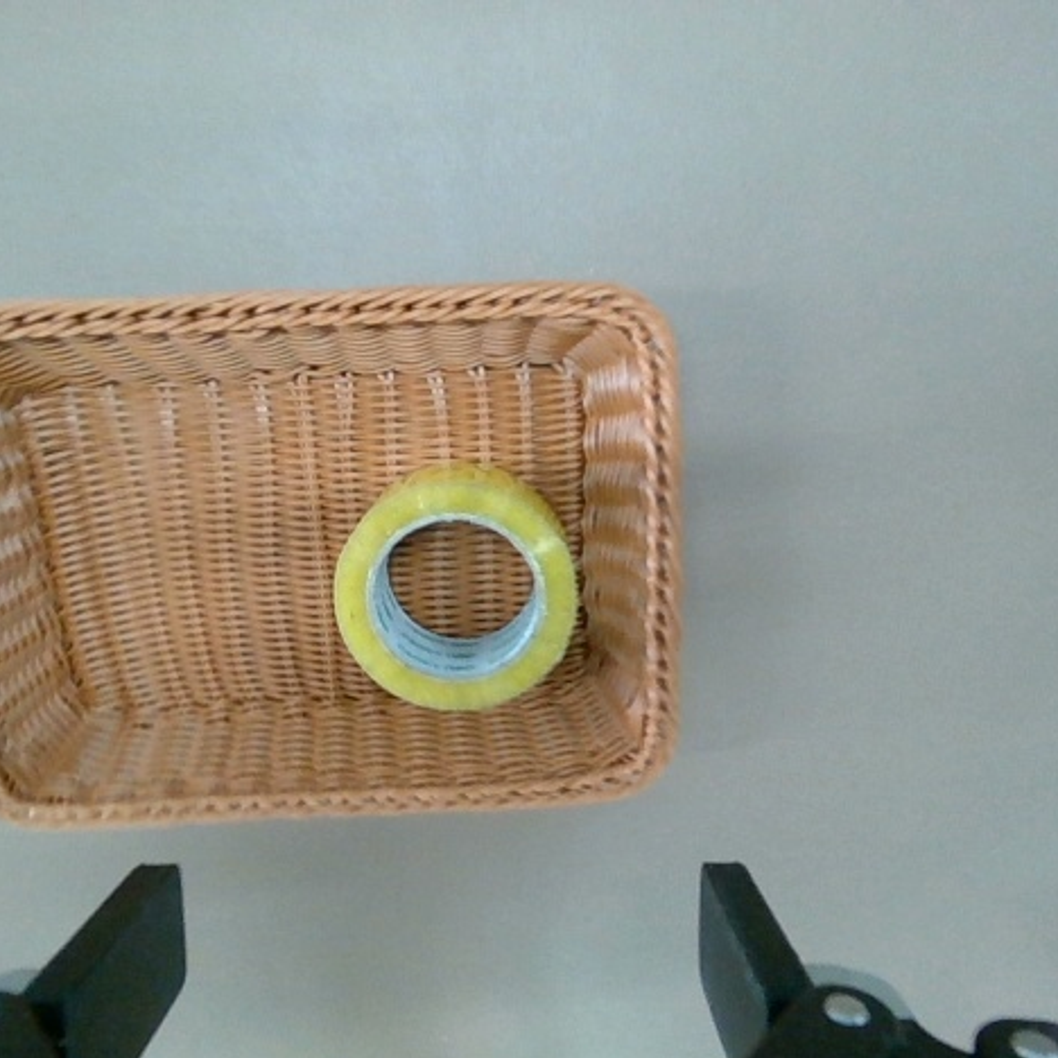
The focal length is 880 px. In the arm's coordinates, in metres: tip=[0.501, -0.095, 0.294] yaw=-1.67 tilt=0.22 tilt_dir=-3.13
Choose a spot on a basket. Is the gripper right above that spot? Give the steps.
Basket: pixel (267, 308)
Where the gripper would land: (464, 502)
Error right in the image ≈ -0.076 m
Error up in the image ≈ 0.099 m
Image right, in the arm's axes = (cos(yaw), sin(yaw)) = (cos(-1.67), sin(-1.67)) = (-0.099, -0.995)
Image up, in the arm's axes = (-sin(yaw), cos(yaw)) = (0.995, -0.099)
Move = error right * image right + error up * image up = -0.076 * (-0.099, -0.995) + 0.099 * (0.995, -0.099) = (0.106, 0.066) m
Goal = tip + move = (0.501, -0.095) + (0.106, 0.066) = (0.607, -0.029) m
Length of the move = sqrt(0.106^2 + 0.066^2) = 0.125 m
Lined up (within 0.02 m)? 0.125 >= 0.02, so no
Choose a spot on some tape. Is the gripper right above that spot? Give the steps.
Tape: pixel (448, 688)
Where the gripper would land: (464, 502)
Error right in the image ≈ -0.009 m
Error up in the image ≈ -0.074 m
Image right, in the arm's axes = (cos(yaw), sin(yaw)) = (cos(-1.67), sin(-1.67)) = (-0.099, -0.995)
Image up, in the arm's axes = (-sin(yaw), cos(yaw)) = (0.995, -0.099)
Move = error right * image right + error up * image up = -0.009 * (-0.099, -0.995) + (-0.074) * (0.995, -0.099) = (-0.073, 0.016) m
Goal = tip + move = (0.501, -0.095) + (-0.073, 0.016) = (0.428, -0.079) m
Length of the move = sqrt((-0.073)^2 + 0.016^2) = 0.075 m
Lined up (within 0.02 m)? 0.075 >= 0.02, so no
